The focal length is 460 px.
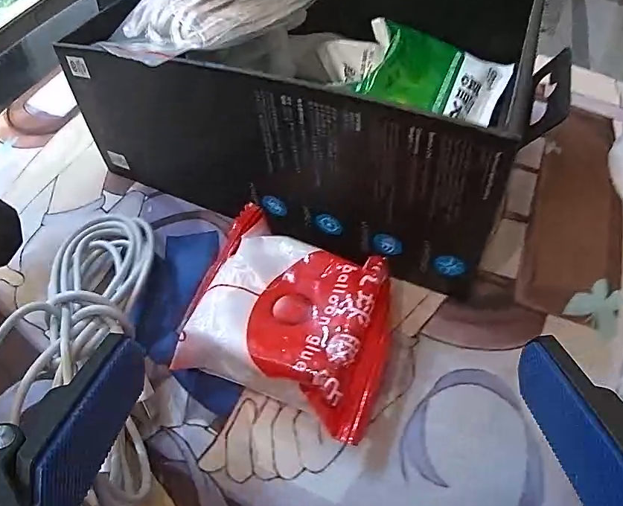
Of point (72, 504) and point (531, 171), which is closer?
point (72, 504)

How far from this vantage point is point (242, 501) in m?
0.121

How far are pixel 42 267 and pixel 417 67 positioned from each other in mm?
180

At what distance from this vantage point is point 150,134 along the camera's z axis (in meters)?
0.163

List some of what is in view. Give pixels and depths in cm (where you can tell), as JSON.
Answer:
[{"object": "coiled white cable", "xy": [86, 293]}, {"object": "black box", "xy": [236, 137], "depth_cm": 14.1}]

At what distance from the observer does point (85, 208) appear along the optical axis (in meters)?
0.196

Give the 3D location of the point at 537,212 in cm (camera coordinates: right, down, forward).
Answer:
(9.4, -1.6, 17.4)

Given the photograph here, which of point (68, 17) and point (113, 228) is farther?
point (68, 17)

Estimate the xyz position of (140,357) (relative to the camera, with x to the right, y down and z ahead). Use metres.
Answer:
(-0.043, 0.027, 0.107)

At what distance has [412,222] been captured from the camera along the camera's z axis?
134 mm

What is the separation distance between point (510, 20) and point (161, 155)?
16.1cm

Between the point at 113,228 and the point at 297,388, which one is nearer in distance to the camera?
the point at 297,388

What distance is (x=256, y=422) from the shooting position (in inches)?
5.33

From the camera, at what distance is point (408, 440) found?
5.04 inches

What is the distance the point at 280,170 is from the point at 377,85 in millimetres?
48

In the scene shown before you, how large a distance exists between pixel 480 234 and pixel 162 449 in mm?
118

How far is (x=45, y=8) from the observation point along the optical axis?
71.9 cm

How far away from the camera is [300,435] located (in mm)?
132
